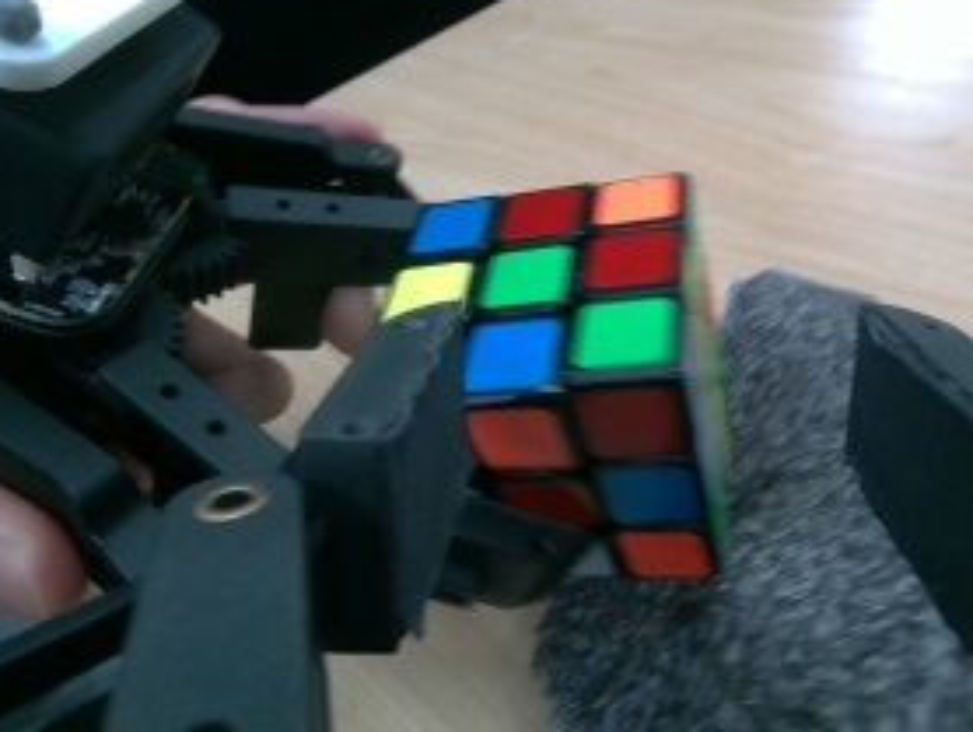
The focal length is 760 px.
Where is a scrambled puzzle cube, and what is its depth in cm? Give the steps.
Position in the image: (568, 267)
Endpoints: (533, 194), (576, 524)
Apparent size = √((576 − 533)² + (524 − 194)²) = 333 px
Physical size ≈ 6.3 cm
Depth = focal length × physical size / apparent size = 760 × 6.3 / 333 = 14.4 cm
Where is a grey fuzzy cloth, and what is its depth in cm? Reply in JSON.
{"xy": [666, 663], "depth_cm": 15.7}
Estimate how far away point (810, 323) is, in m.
0.22
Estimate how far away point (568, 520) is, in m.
0.13
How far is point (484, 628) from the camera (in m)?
0.20
